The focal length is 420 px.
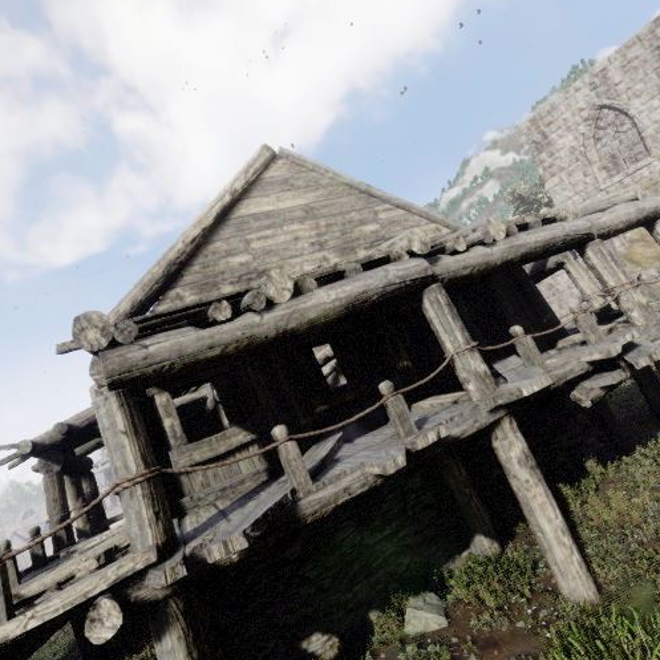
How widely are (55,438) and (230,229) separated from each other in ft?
21.7

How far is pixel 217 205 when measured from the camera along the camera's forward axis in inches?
328

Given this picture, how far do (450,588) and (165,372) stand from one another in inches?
223

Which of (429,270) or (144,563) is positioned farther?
(429,270)

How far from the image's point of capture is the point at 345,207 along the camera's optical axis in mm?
9428

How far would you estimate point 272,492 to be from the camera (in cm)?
472

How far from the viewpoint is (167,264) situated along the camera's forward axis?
7658 millimetres

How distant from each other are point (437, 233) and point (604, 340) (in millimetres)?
4333

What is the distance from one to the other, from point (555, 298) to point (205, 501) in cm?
2131

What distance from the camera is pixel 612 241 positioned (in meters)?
17.3

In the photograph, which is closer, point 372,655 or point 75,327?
point 75,327

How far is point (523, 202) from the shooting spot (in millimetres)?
29232

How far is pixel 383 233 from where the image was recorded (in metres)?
9.57

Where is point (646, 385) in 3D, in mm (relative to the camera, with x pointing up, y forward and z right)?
(-1436, 10637, 8014)

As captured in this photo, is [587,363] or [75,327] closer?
[75,327]

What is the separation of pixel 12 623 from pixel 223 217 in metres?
6.85

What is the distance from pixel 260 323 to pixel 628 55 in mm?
19842

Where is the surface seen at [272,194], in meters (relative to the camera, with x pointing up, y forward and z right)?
(2.72, 8.93, -1.16)

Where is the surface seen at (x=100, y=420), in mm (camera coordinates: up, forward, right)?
(-958, 4416, -2416)

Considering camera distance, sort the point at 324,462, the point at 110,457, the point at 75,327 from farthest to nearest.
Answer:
1. the point at 324,462
2. the point at 75,327
3. the point at 110,457

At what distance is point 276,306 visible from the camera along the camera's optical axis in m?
5.54

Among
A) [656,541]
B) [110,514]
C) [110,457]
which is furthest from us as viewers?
[110,514]

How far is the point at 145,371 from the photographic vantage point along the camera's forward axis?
467cm
